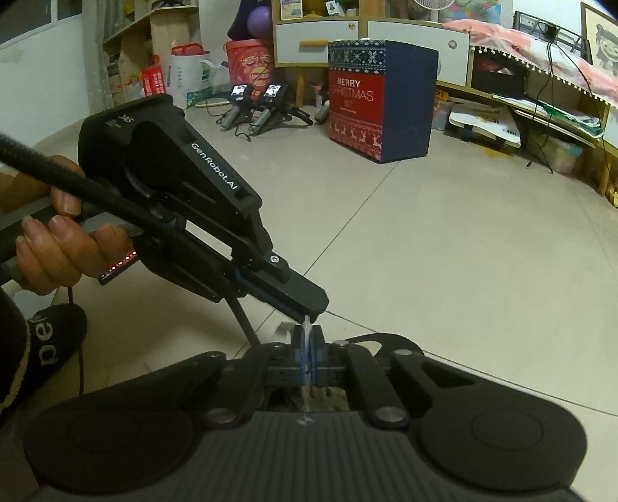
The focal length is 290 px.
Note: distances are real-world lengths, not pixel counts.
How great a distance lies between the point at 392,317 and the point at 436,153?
62.2cm

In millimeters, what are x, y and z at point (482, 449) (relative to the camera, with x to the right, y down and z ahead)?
(34, 36, 38)

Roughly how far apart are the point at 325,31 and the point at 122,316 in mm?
1133

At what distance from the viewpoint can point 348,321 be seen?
31.8 centimetres

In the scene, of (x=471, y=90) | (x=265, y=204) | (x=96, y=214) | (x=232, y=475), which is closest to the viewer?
(x=232, y=475)

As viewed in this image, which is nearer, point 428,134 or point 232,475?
point 232,475

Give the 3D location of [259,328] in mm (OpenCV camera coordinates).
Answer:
(-50, 76, 312)

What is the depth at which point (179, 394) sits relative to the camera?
6.2 centimetres

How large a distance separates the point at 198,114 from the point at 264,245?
139.4 cm

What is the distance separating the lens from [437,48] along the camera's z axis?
692 millimetres

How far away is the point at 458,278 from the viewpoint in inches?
14.25

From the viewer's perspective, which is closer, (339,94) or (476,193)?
(476,193)

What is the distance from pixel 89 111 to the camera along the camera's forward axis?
1636 mm

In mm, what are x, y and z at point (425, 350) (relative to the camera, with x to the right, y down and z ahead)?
(130, 97, 281)

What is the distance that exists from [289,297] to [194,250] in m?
0.065

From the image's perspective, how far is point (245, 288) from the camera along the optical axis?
0.545ft

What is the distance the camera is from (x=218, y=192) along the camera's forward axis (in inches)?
5.20

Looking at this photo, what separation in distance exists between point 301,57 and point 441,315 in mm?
1124

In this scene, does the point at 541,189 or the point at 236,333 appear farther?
the point at 541,189

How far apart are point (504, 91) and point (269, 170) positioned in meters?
0.832

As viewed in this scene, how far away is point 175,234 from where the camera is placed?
0.521 ft

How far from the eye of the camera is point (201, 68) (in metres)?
1.338

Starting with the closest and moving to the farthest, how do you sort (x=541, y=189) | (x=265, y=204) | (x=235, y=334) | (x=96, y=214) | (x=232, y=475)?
(x=232, y=475), (x=96, y=214), (x=235, y=334), (x=265, y=204), (x=541, y=189)
